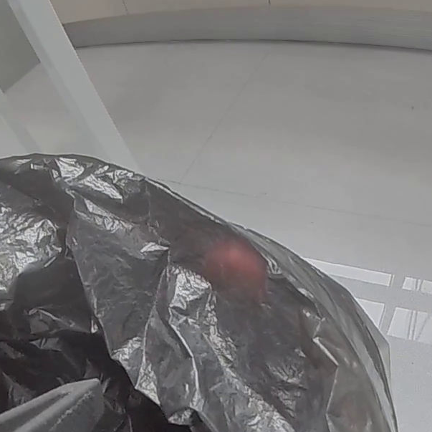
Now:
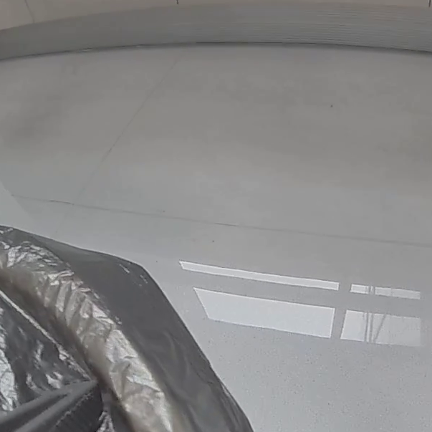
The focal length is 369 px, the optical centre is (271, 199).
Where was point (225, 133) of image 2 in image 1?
[316, 127]
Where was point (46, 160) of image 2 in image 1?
[148, 142]
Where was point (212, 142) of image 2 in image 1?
[305, 135]
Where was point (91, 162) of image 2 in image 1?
[192, 146]
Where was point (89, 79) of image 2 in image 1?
[182, 69]
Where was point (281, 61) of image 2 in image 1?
[364, 62]
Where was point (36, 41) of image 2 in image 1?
[126, 31]
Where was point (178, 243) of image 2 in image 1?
[278, 221]
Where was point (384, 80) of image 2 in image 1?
out of view
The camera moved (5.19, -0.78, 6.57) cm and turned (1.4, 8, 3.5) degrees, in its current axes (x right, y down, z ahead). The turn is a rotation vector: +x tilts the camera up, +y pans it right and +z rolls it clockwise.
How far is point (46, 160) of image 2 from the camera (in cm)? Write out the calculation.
Same point in image 1: (148, 142)
Lens distortion: too large to triangulate
Depth: about 54.4 cm
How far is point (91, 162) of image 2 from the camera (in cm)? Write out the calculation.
Same point in image 1: (192, 146)
Lens distortion: too large to triangulate
Depth: about 52.9 cm
